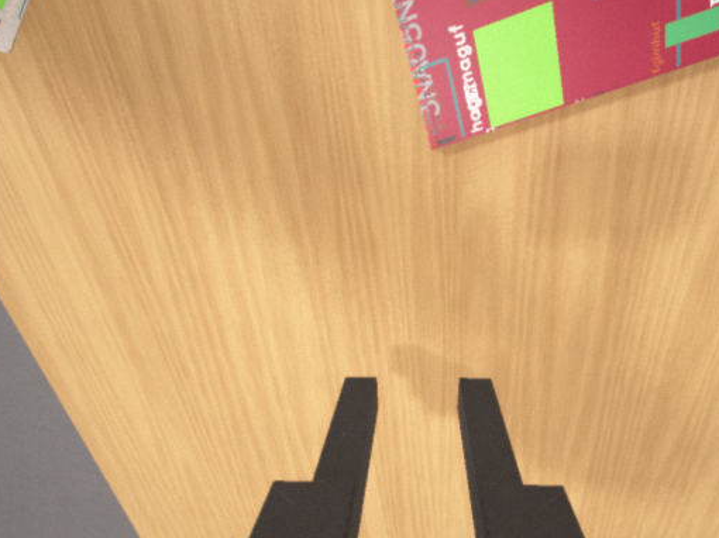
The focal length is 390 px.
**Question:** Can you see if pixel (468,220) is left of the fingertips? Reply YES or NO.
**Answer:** NO.

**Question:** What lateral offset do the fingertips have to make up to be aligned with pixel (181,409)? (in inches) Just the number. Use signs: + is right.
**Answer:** -5.9

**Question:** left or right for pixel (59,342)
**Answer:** left

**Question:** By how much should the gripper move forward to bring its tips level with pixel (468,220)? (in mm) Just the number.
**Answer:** 43

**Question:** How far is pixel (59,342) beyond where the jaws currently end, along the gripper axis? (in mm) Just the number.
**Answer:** 50

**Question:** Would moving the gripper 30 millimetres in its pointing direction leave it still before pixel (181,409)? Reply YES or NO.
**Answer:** YES.

